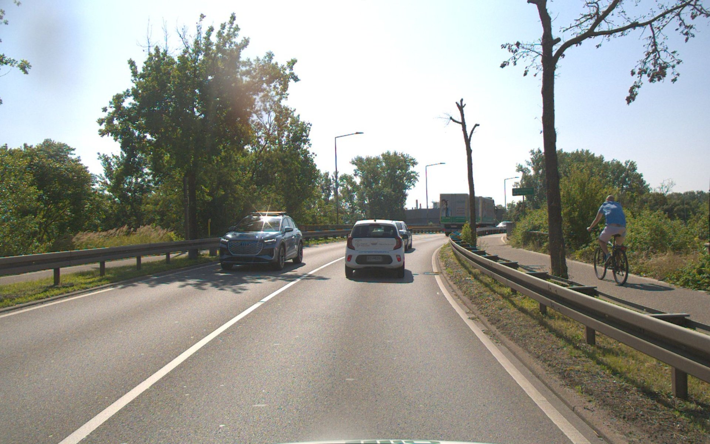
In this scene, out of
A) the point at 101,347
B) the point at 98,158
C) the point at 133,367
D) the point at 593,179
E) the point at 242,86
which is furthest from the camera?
the point at 98,158

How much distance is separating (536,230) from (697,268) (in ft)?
41.1

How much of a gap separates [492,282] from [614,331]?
279 inches

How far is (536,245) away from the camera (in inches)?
918

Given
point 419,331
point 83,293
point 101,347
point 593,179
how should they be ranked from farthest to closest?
point 593,179 → point 83,293 → point 419,331 → point 101,347

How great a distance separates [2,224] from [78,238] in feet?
14.0

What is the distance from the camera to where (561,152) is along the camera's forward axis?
395 inches

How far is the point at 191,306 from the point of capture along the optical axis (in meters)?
10.5

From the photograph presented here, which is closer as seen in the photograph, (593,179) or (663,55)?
(663,55)

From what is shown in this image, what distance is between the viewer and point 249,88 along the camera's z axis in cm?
2220

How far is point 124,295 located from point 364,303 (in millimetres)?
4810

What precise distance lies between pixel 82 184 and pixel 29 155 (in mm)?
2687

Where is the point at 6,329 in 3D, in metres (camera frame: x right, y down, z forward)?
(-4.85, 1.45, 8.16)

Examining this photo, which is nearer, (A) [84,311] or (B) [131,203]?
(A) [84,311]

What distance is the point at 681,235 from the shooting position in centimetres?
1404

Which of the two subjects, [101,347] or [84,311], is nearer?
[101,347]

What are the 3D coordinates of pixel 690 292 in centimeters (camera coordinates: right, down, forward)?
(583, 124, 1056)

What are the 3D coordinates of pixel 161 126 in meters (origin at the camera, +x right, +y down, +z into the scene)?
(-6.60, -2.91, 19.76)

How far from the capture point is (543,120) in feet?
32.9

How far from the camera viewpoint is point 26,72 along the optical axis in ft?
35.1

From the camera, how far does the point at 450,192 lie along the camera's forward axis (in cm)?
5356

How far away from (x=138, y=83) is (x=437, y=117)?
33.7 feet

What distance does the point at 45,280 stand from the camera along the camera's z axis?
13.8 m
